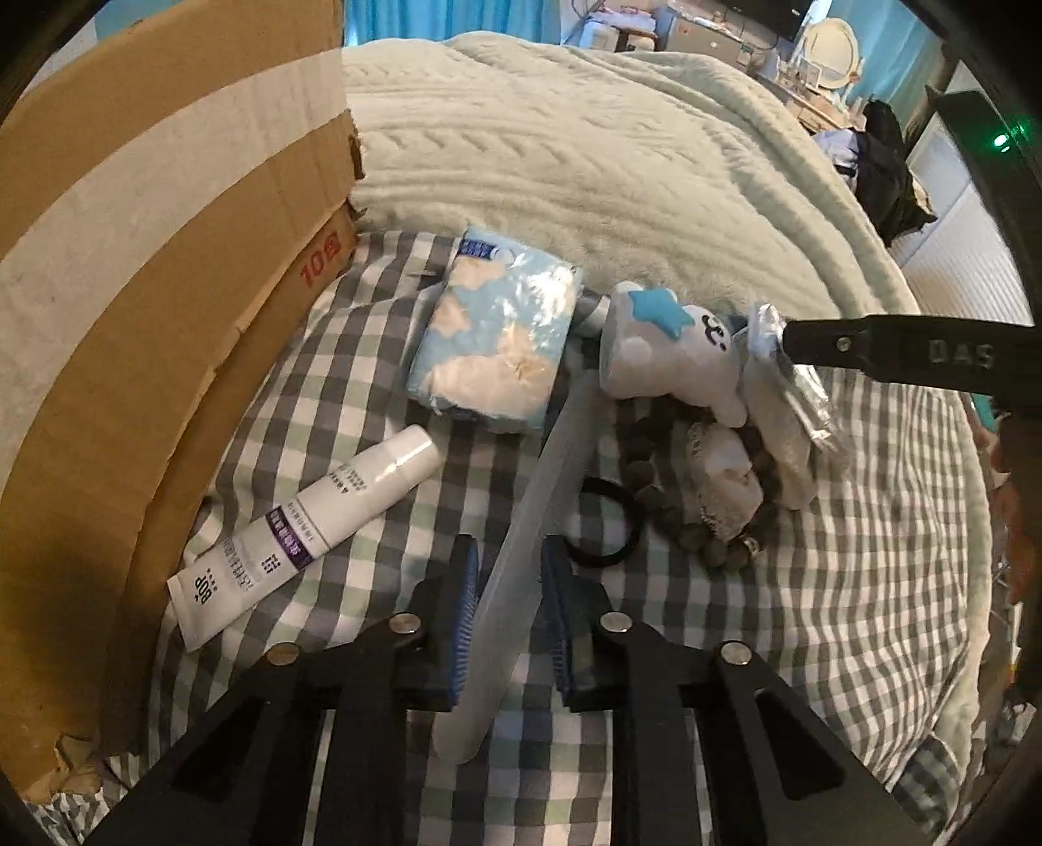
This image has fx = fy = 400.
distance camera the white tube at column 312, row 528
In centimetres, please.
approx. 11.6cm
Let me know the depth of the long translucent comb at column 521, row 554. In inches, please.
approx. 4.9in
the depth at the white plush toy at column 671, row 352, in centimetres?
approx. 13.4cm
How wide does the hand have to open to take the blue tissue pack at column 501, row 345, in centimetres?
approx. 5.1cm
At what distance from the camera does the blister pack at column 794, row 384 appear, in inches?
approx. 5.3in
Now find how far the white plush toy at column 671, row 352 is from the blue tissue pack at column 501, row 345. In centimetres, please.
approx. 6.2cm
